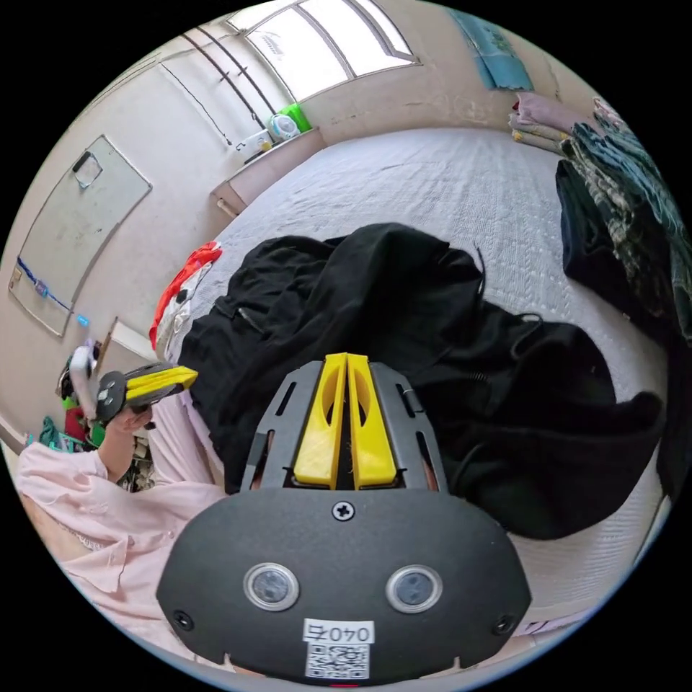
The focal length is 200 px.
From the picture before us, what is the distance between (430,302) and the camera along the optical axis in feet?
0.892

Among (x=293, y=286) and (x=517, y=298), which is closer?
(x=517, y=298)

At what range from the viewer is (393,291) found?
309 mm

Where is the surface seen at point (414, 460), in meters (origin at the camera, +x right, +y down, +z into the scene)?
(0.024, 0.036, 0.061)

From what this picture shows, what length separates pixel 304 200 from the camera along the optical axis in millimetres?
754

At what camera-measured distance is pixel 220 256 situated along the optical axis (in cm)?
84.7

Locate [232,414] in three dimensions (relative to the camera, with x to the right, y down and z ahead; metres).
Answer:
(-0.209, 0.112, 0.329)

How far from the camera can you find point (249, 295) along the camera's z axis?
464mm

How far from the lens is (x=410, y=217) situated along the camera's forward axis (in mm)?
431

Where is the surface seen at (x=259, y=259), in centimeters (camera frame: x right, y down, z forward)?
(-25.7, -28.3, 53.4)

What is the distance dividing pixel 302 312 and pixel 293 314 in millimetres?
21

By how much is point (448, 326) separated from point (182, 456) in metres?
0.722

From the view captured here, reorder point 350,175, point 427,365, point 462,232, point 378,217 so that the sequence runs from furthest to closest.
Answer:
point 350,175 > point 378,217 > point 462,232 > point 427,365

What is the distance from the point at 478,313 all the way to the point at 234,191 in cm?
193.2

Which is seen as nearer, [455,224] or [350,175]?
[455,224]

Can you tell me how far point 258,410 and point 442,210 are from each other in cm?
61.6

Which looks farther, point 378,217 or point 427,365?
point 378,217

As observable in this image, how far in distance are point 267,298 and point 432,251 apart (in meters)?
0.347

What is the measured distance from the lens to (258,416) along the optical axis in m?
0.301

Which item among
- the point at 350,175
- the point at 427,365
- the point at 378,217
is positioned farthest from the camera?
the point at 350,175

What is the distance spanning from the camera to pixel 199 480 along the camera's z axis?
423 mm

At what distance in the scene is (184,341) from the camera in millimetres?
504

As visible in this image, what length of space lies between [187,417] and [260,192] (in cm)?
183.7
